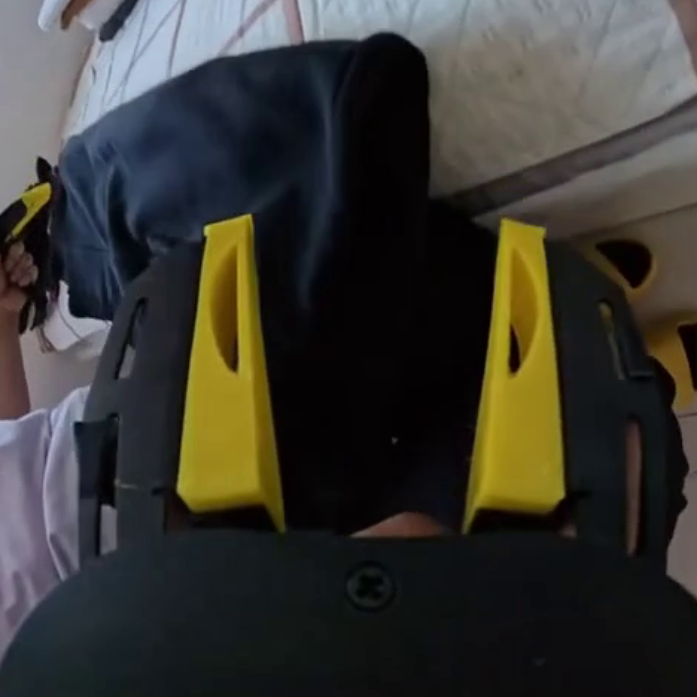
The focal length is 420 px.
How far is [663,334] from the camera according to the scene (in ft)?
1.698

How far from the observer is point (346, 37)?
190mm

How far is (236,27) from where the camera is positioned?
0.847 feet

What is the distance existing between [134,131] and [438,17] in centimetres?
24.7

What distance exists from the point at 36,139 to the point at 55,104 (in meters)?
0.150

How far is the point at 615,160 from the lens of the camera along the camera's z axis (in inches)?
7.28

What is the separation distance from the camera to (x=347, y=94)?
0.523 feet

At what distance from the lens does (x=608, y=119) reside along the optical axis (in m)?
0.162

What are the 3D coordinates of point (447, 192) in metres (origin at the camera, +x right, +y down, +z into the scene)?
(0.063, -0.098, 0.246)

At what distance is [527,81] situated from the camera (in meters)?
0.163

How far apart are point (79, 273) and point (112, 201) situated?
0.216 meters

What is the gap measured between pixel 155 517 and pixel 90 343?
3.112ft

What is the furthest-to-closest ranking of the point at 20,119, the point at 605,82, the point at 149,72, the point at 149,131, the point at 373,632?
the point at 20,119 → the point at 149,72 → the point at 149,131 → the point at 605,82 → the point at 373,632

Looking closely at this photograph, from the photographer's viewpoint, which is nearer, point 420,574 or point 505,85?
point 420,574

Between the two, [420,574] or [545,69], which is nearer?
[420,574]

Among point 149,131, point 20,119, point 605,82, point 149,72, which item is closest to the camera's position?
point 605,82

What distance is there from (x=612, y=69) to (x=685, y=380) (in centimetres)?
54.8

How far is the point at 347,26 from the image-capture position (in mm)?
187

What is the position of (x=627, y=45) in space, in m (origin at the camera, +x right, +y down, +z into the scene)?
(0.126, -0.132, 0.127)

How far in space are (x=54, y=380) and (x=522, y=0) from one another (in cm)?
142.5

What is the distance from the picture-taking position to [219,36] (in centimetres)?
27.6

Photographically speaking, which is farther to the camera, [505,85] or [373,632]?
[505,85]

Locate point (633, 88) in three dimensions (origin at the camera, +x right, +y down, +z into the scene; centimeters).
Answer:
(13.6, -11.9, 14.2)
